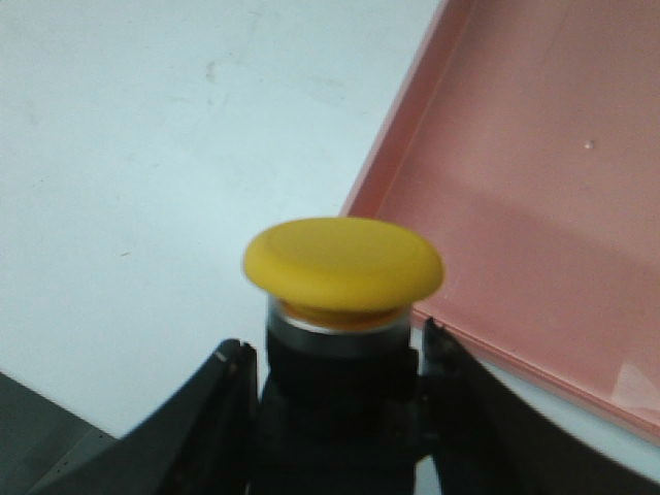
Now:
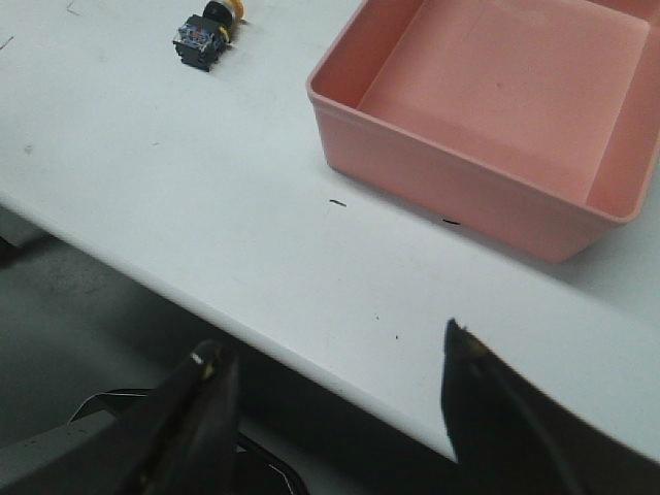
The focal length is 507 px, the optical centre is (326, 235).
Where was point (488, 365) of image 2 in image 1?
on the gripper
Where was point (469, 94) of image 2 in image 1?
[549, 160]
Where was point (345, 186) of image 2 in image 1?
hidden
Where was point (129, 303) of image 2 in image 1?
hidden
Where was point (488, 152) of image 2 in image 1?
[573, 256]
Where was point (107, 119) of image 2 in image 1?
[54, 216]
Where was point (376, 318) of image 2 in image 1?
out of view
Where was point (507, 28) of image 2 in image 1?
[609, 38]
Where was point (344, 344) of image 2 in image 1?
out of view
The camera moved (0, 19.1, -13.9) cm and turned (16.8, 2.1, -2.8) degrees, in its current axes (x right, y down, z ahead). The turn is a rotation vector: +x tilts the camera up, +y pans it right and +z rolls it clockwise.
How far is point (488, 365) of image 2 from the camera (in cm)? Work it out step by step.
In image 1: it moves with the camera, so can't triangulate
Depth by eye ≈ 9.4 cm
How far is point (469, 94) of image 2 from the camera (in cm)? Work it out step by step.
In image 1: (549, 160)
Lens distortion: small
Corrected for the turn = (549, 160) rotated by (-16.8, -2.1, 2.8) degrees = (527, 320)
Parallax in y = 320 − 94 = 226 px
Pixels from centre = 320 − 235 = 85 px
Depth = (focal length × move down − pixels from centre × move ahead) / parallax = (507 × 19.1 − 85 × (-13.9)) / 226 = (9683.7 − (-1181.5)) / 226 = 10865.2 / 226 = 48.1 cm
